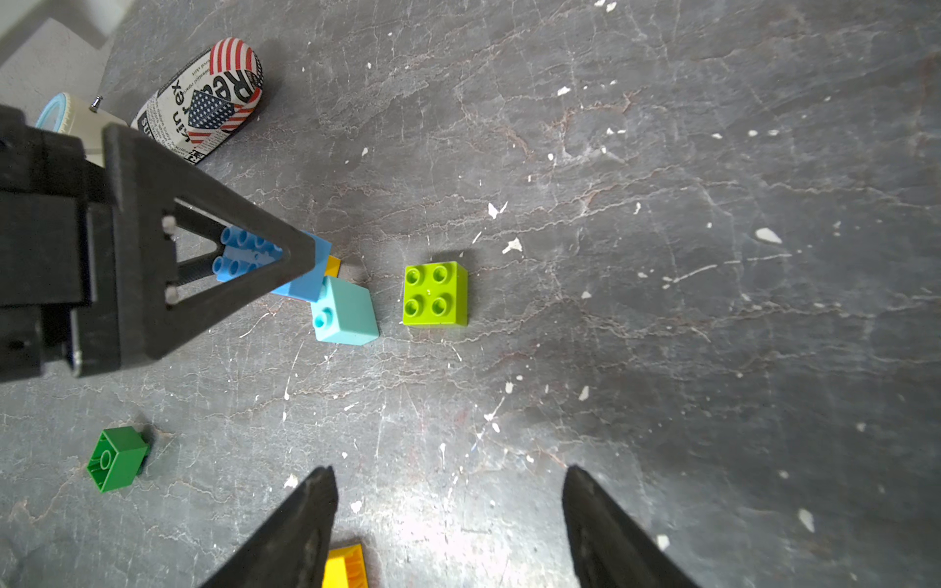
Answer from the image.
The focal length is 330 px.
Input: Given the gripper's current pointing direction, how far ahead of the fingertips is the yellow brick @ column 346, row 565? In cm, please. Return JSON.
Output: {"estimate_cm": 3.3}
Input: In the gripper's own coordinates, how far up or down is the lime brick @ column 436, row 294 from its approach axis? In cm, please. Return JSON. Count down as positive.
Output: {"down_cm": -1.0}
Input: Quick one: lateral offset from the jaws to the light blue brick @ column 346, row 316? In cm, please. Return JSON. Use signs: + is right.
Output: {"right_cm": -6.2}
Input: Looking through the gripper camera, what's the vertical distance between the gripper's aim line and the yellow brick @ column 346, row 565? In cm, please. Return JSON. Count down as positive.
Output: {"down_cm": 11.0}
